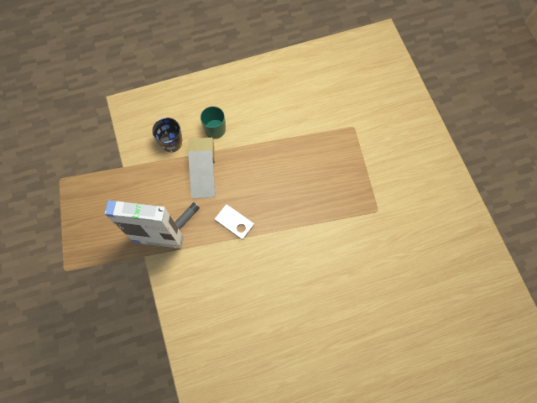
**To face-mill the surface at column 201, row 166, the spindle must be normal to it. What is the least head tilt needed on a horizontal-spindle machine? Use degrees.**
69

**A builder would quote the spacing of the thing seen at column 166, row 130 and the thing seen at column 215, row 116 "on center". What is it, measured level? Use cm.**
9.9

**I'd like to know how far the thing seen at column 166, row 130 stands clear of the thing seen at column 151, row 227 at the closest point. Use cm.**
17.7

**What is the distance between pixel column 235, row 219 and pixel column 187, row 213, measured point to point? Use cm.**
9.8

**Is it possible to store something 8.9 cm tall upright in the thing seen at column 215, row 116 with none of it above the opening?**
Nope.

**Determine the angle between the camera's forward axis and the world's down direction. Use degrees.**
20

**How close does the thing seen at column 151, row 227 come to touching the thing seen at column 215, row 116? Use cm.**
22.6

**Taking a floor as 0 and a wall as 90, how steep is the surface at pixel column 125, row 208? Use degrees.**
0

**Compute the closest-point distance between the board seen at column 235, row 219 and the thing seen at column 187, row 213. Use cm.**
3.9

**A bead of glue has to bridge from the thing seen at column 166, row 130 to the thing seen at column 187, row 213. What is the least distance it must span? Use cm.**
12.6

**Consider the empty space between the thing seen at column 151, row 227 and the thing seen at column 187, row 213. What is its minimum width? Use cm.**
0.9

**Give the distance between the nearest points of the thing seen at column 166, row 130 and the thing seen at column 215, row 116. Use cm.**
4.5

